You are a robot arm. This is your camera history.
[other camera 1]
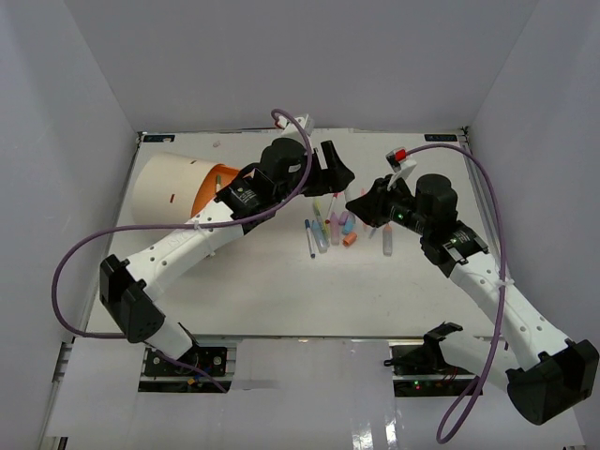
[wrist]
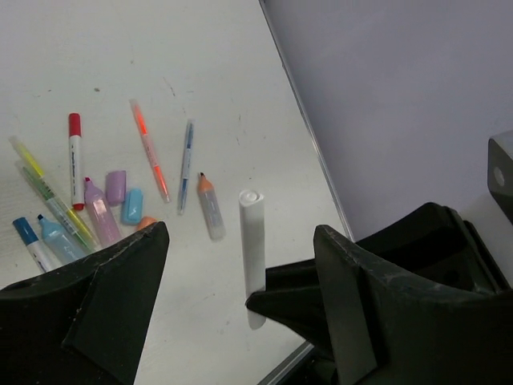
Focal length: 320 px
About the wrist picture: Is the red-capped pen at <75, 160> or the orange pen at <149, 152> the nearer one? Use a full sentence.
For the red-capped pen at <75, 160> versus the orange pen at <149, 152>, closer to the camera is the red-capped pen.
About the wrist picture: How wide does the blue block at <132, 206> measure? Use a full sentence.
The blue block at <132, 206> measures 25 mm across.
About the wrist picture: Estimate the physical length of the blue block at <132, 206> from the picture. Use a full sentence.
End to end, the blue block at <132, 206> spans about 48 mm.
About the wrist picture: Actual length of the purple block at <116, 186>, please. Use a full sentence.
The true length of the purple block at <116, 186>, not its pixel size, is 44 mm.
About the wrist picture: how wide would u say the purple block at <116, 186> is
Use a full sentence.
The true width of the purple block at <116, 186> is 25 mm.
